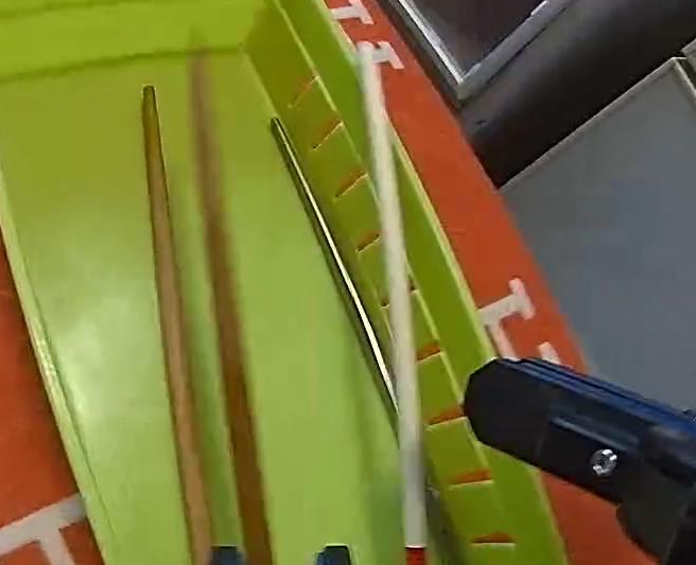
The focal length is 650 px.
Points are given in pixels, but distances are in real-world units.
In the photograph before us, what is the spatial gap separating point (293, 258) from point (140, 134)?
0.068 m

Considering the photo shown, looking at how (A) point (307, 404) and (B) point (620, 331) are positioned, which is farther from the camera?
(B) point (620, 331)

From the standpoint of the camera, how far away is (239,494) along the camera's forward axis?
181mm

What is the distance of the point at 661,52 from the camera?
1.739 ft

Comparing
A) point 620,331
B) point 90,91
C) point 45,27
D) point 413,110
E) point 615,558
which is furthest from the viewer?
point 620,331

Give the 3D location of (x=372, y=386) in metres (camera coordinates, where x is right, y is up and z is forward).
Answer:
(0.008, -0.034, 0.213)

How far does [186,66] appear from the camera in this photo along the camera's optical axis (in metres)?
0.233

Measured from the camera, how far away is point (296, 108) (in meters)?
0.230

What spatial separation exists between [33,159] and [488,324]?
174mm

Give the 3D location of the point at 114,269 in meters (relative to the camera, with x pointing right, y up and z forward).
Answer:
(-0.071, 0.005, 0.191)

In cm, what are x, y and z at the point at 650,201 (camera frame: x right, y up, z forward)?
(27.1, 8.1, 54.1)

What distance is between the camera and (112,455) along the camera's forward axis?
0.169 meters

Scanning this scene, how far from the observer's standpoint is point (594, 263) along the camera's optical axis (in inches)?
24.03

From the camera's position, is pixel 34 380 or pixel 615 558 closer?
pixel 34 380

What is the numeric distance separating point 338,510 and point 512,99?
21.41 inches

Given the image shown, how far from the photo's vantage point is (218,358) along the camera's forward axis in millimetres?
194

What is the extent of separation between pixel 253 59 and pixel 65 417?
0.546ft

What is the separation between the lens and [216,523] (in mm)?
175

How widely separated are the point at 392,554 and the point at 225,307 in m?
0.094

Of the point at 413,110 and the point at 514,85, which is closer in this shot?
the point at 413,110

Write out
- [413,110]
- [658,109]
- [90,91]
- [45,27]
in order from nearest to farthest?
[45,27] → [90,91] → [413,110] → [658,109]

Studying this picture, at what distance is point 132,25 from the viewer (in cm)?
20.9

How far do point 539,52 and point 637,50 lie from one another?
0.310ft
